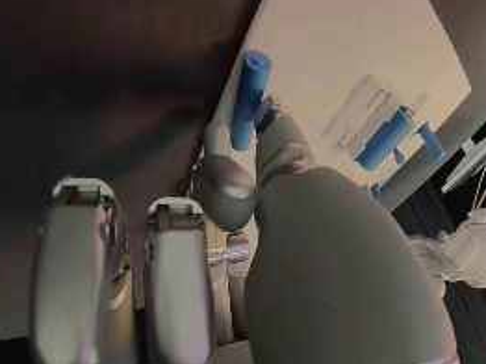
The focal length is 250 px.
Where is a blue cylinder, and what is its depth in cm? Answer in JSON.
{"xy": [255, 67], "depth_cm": 11.0}
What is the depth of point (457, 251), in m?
0.34
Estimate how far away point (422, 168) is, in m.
0.53
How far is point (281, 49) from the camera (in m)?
0.12
